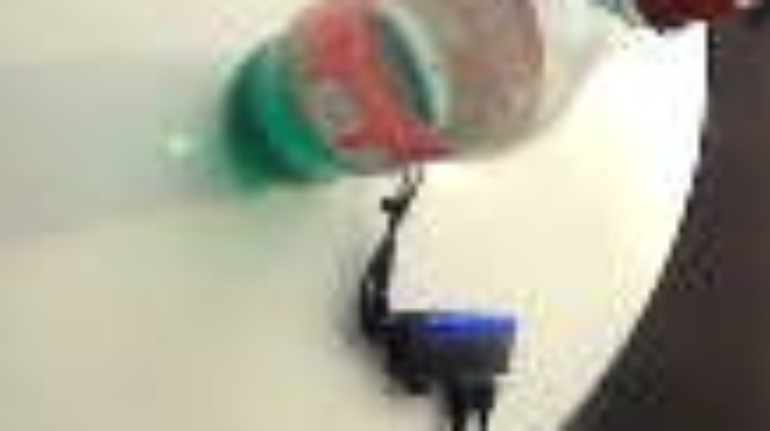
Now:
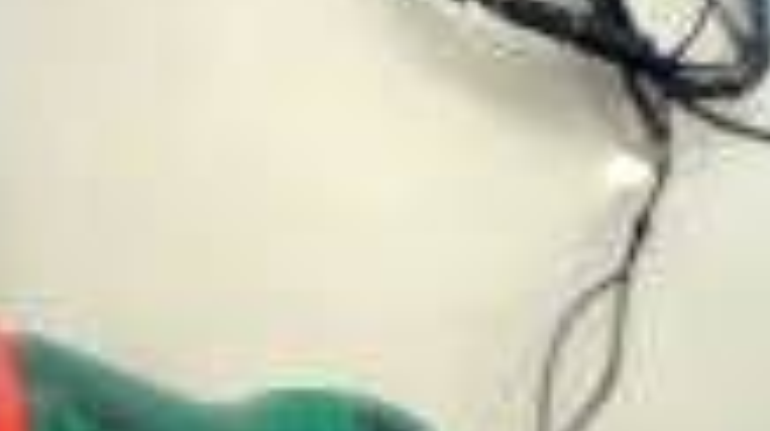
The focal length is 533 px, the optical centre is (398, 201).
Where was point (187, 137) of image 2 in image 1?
out of view
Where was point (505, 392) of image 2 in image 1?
hidden
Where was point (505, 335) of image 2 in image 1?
hidden
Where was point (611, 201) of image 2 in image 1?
hidden
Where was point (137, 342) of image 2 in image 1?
[80, 46]
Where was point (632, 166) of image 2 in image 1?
hidden
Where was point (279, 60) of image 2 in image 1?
out of view
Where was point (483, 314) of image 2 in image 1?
hidden
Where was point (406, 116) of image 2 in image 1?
out of view
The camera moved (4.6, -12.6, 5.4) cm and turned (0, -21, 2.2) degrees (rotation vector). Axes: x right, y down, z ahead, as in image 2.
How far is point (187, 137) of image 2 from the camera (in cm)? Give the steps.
In image 1: out of view, so can't triangulate
Depth by eye: about 21.6 cm
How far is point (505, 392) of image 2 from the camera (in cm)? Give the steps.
In image 1: hidden, so can't triangulate
Depth by eye: about 24.1 cm
